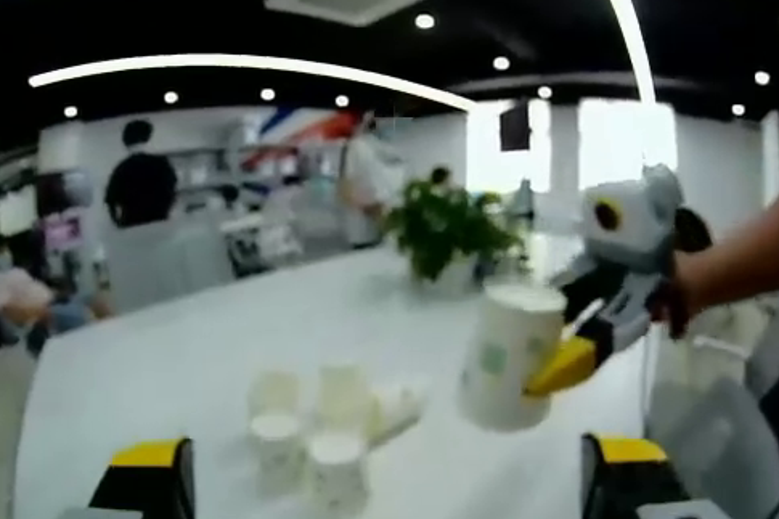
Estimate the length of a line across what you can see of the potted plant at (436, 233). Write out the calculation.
Actual size ≈ 32.6 cm
Edges: (386, 223), (507, 248)
Apparent size = √((507 − 386)² + (248 − 223)²) = 124 px
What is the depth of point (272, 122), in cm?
490.7
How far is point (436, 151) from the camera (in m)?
6.33
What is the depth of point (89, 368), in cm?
55.0
